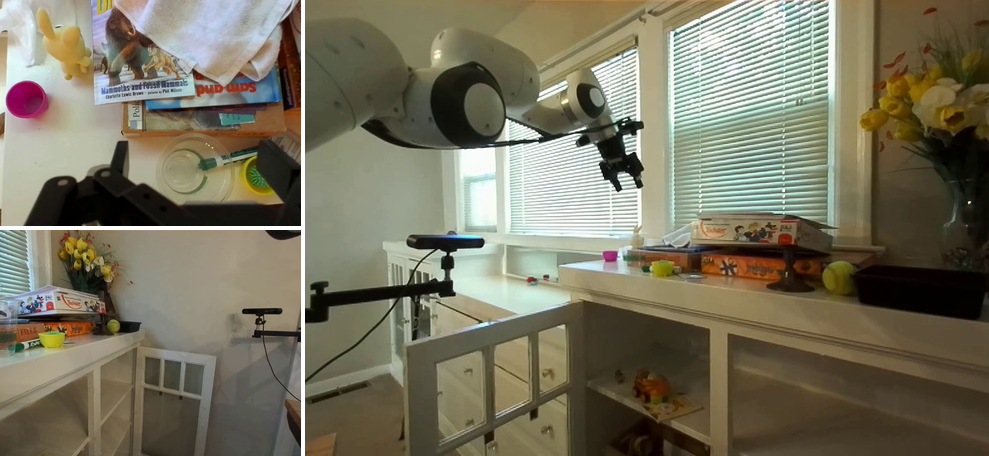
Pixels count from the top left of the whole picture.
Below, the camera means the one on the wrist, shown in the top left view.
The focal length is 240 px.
- Need depth of the point at 160,33 from the camera. Measure in cm.
- 35 centimeters
- I'd like the distance from the camera to the off-white towel near 209,32. Measure in cm.
- 33 centimeters
- The point at 10,191 — depth, in cm?
- 37 centimeters
- Roughly how far is the off-white towel near 209,32 from the point at 10,191 in the actual scene, in cm?
- 38 centimeters
- Which of these two is further from the camera: the point at 272,17, the point at 235,155?
- The point at 235,155
- If I'm looking through this camera, how far away is the point at 255,39, in cm?
- 32 centimeters
